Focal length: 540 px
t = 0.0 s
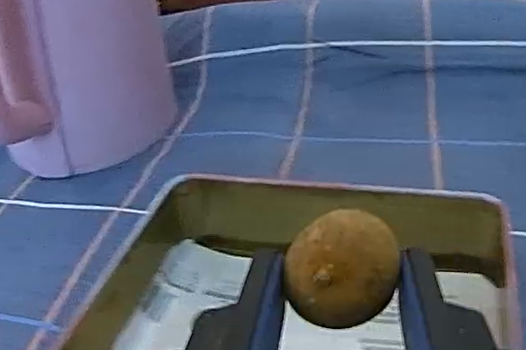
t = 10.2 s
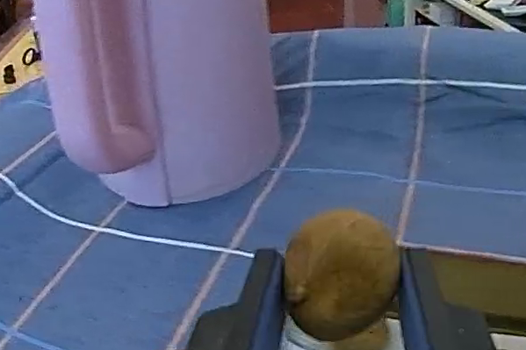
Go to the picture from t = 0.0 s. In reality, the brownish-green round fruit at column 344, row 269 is 2.5 centimeters wide.
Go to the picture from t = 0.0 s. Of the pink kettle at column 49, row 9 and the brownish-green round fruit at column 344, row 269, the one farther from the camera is the pink kettle.
